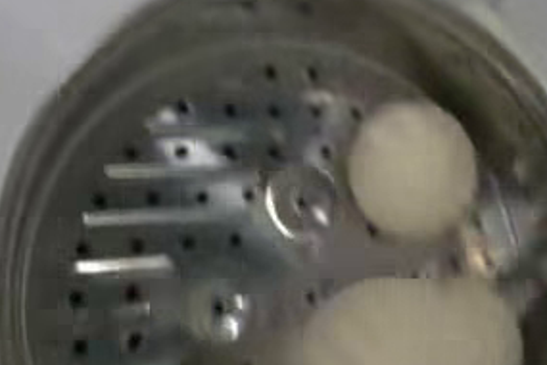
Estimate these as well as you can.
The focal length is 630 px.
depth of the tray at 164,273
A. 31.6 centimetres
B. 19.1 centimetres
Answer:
A.
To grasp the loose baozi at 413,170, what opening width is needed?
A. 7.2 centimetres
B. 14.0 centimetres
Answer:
A.
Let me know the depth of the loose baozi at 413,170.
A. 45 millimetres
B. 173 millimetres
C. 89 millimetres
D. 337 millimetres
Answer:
D.
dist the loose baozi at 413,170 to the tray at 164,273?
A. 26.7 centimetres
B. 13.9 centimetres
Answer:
B.
